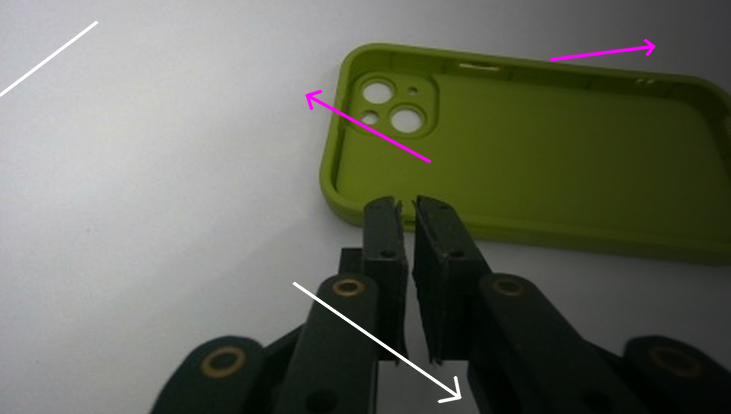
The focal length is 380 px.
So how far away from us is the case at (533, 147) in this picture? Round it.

Approximately 0.15 metres.

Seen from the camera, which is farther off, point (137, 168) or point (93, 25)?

Point (93, 25).

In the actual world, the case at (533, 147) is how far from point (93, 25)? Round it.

Approximately 0.20 metres.

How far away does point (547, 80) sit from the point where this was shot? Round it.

Approximately 0.16 metres.

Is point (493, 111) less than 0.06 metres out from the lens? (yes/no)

No.

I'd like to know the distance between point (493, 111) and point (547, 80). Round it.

Approximately 0.03 metres.

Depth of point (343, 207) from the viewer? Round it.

Approximately 0.12 metres.

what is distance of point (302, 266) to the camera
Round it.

Approximately 0.12 metres.

